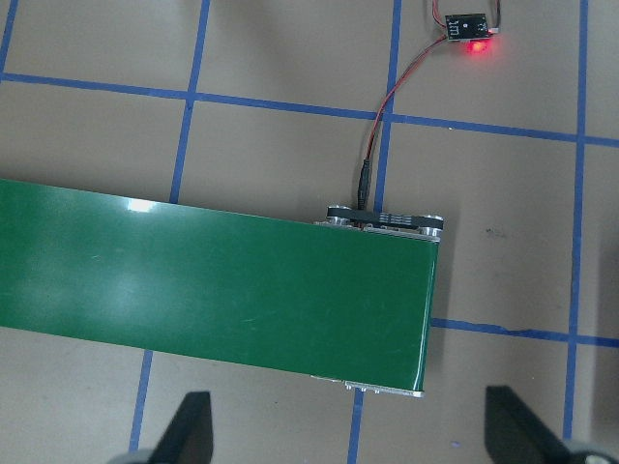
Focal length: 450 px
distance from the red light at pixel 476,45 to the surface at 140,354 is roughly 0.538 m
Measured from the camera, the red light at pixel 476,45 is 0.541 m away.
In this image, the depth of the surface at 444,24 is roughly 0.549 m.
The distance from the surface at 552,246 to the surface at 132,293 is 0.467 m.
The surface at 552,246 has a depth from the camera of 0.521 m.
